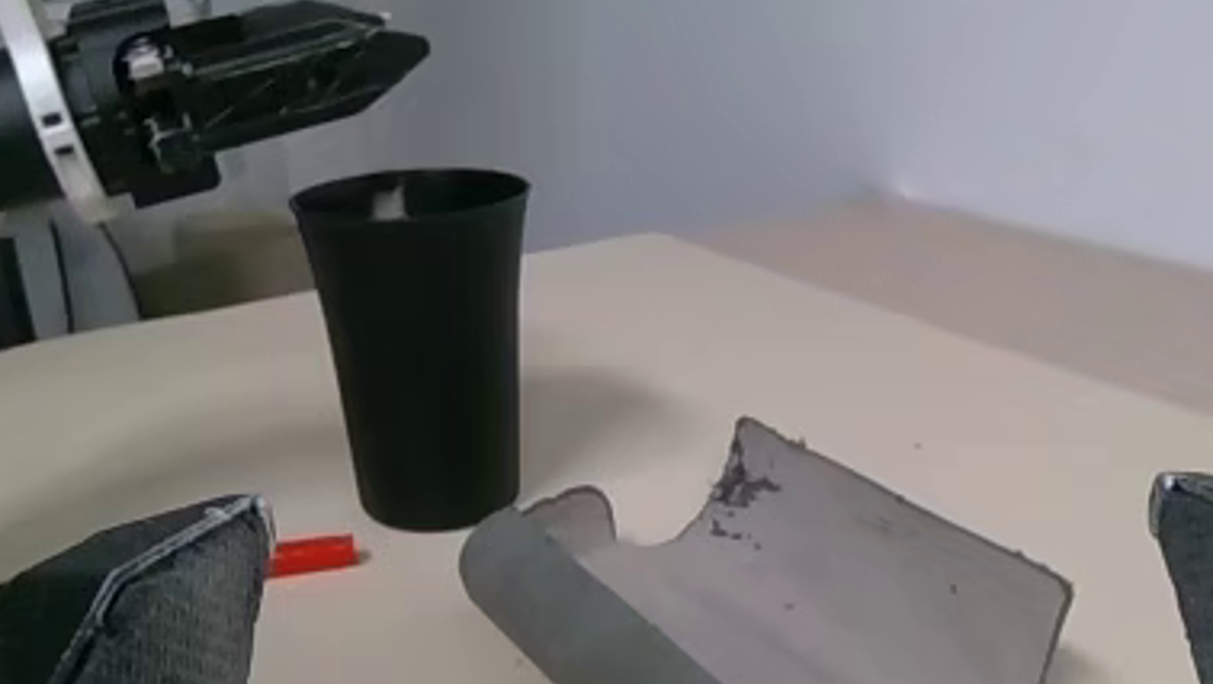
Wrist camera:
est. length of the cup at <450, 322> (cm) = 12.8
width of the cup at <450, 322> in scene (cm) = 6.5
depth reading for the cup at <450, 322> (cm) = 41.7
